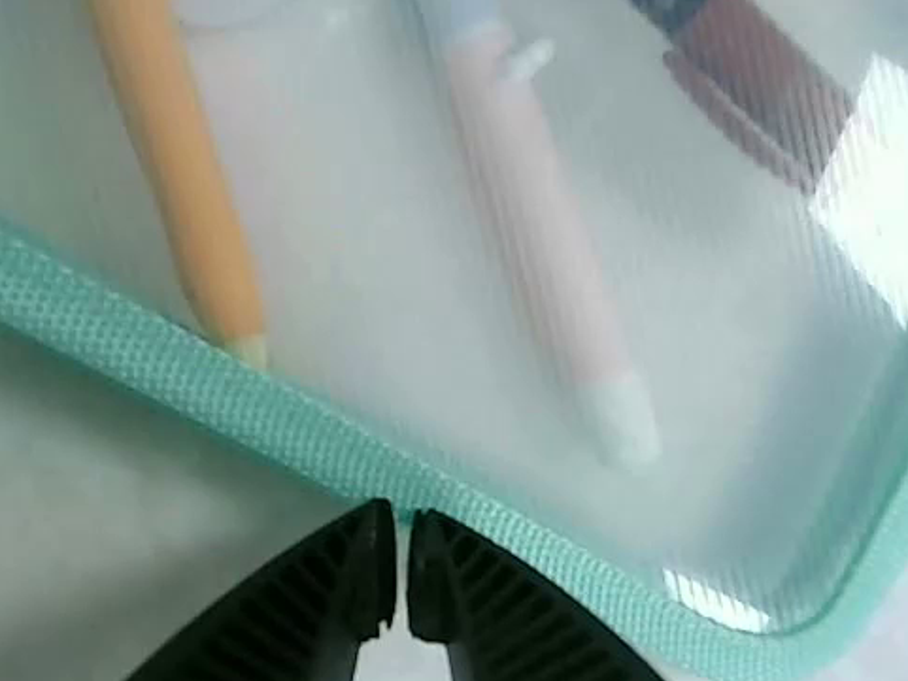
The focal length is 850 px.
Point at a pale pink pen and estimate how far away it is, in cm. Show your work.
Position in the image: (537, 229)
Opposite edges: (495, 236), (577, 207)
Size in the image = sqrt((577 - 495)**2 + (236 - 207)**2) = 87 px
True size ~ 1.7 cm
Depth = focal length * true size / size in the image = 850 * 1.7 / 87 = 16.6 cm
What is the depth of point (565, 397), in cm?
15.3
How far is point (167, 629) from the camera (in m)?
0.148
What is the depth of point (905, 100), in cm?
17.6
